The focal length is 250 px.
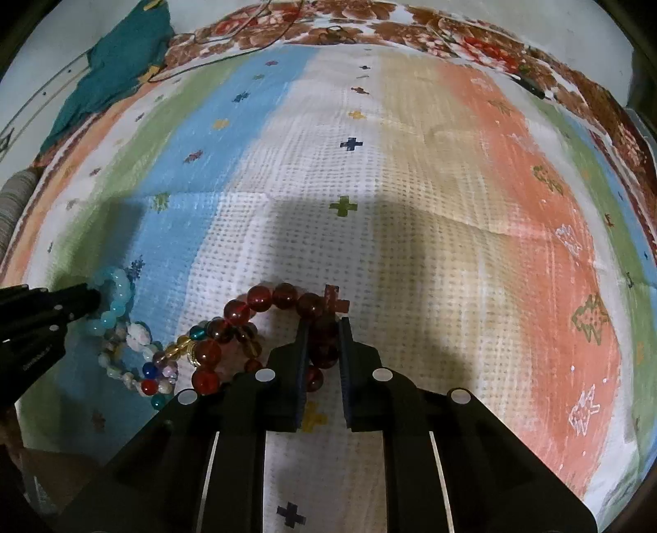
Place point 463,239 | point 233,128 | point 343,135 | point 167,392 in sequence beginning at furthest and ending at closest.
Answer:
point 233,128
point 343,135
point 463,239
point 167,392

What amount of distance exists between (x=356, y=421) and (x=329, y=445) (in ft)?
0.144

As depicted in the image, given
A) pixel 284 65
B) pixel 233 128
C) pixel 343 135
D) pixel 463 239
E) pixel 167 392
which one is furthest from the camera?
pixel 284 65

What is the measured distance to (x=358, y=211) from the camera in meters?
0.141

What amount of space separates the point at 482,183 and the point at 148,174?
28.8cm

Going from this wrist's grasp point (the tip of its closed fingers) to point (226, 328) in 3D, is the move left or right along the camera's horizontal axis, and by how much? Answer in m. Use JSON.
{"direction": "left", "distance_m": 0.050}

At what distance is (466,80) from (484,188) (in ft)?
0.862

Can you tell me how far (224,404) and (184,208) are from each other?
14.6 centimetres

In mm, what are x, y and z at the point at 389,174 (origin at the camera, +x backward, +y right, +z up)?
(-154, 40, 61)

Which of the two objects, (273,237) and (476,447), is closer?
(476,447)

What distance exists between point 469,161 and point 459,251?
92 mm

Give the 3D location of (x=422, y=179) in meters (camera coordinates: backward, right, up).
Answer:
(-0.153, 0.063, 0.059)

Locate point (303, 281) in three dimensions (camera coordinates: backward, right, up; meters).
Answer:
(-0.126, -0.012, -0.007)

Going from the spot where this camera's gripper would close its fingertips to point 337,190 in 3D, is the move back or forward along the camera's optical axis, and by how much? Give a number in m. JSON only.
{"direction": "forward", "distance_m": 0.021}

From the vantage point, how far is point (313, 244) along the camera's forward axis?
13.5 centimetres

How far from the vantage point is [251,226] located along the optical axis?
14.4 cm

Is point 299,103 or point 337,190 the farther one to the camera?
point 299,103

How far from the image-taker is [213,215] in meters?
0.151

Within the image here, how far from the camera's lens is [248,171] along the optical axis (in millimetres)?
166

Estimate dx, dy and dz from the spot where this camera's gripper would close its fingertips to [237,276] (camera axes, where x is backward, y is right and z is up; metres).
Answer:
(-0.001, -0.050, 0.032)

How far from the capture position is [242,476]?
3.9 centimetres

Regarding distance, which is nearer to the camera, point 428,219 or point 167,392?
point 167,392

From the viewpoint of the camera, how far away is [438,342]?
10.9 cm

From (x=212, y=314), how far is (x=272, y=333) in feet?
0.117

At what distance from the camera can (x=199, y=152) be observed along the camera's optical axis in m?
0.188

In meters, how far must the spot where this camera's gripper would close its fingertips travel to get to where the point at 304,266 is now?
0.040

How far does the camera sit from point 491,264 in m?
0.124
